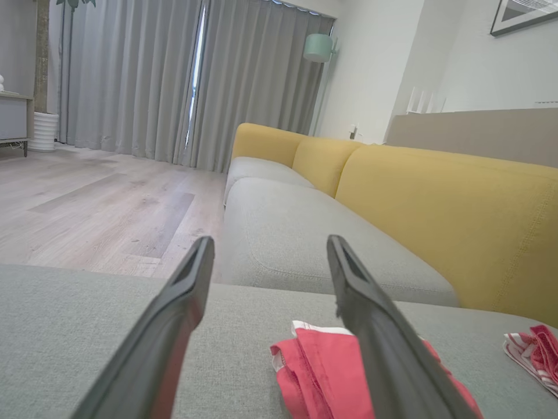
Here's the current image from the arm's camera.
Q1. From the camera's point of view, is the yellow backrest at 478,222 or point 502,345 farther away?
A1. the yellow backrest at 478,222

Q2. How far apart, point to point, are the yellow backrest at 478,222 and point 52,288?
A2. about 3.0 feet

Q3. distance from camera to point 52,288?
A3. about 1.1 feet

Q4. Could you estimate how far point 370,132 is from the camera?
A4. about 6.8 feet

Q5. So how far away from us is point 394,38 in this picture?
A5. about 6.5 feet

Q6. From where the camera sits, does point 147,250 lie nearer than point 261,42? (yes/no)
A6. yes

Q7. What's the range from the camera to point 555,29?
A7. about 4.0 feet

